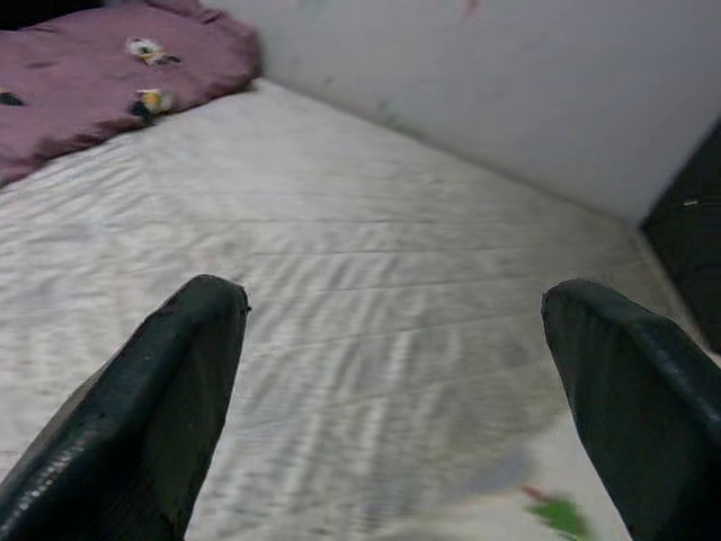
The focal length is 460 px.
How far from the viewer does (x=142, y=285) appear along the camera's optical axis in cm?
59.5

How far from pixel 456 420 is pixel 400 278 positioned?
271mm

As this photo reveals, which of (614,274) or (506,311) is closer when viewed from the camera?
(506,311)

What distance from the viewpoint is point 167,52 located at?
1.198 m

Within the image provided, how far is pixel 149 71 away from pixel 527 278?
985 mm

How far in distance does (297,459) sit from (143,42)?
3.838ft

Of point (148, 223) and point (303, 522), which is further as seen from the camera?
point (148, 223)

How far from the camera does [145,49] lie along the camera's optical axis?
3.874 ft

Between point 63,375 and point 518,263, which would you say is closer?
point 63,375

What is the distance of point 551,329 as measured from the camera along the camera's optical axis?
0.334 ft

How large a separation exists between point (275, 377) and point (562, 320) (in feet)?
1.581

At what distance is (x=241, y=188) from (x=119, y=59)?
0.562 meters

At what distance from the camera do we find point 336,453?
1.588ft

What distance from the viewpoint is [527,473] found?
397 mm

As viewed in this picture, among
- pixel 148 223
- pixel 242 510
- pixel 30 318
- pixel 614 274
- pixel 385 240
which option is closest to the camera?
pixel 242 510

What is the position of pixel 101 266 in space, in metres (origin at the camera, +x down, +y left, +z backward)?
(0.002, 0.341, -0.601)

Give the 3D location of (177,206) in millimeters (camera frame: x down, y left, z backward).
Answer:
(-95, 304, -753)

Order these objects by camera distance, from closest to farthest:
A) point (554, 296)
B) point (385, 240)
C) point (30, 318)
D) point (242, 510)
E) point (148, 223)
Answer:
point (554, 296), point (242, 510), point (30, 318), point (148, 223), point (385, 240)

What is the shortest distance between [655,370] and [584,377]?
0.022 metres

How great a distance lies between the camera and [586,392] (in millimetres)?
86

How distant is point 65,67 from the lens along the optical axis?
99.4cm

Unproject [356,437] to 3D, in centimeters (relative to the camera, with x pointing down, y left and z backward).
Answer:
(18.9, 0.8, -50.6)

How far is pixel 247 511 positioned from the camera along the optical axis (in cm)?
41.4
